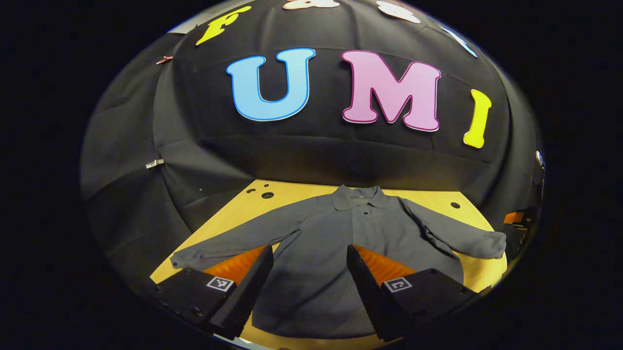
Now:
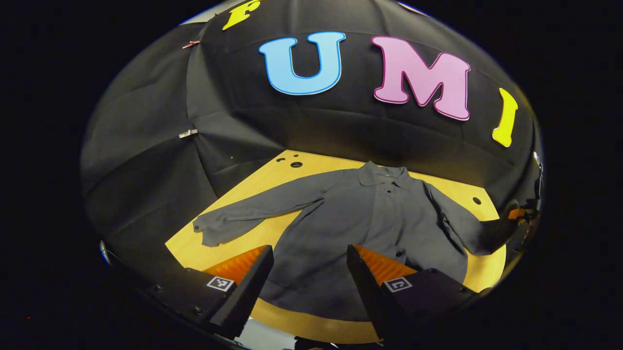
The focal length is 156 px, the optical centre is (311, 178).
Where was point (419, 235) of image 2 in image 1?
[405, 251]
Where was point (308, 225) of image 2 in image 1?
[290, 256]
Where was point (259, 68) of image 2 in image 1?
[225, 92]
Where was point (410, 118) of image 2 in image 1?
[380, 137]
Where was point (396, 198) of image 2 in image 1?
[374, 218]
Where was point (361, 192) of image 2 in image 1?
[338, 218]
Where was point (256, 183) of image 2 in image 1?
[229, 217]
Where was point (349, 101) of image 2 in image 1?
[316, 126]
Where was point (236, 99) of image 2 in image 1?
[202, 126]
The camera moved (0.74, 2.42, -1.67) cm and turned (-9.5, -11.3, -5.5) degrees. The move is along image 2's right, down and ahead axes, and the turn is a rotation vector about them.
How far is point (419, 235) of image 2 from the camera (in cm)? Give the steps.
Match in image 1: (405, 251)
Lens distortion: too large to triangulate
Depth ≈ 31.3 cm
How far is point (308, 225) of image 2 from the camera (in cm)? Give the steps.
Match in image 1: (290, 256)
Lens distortion: too large to triangulate
Depth ≈ 38.6 cm
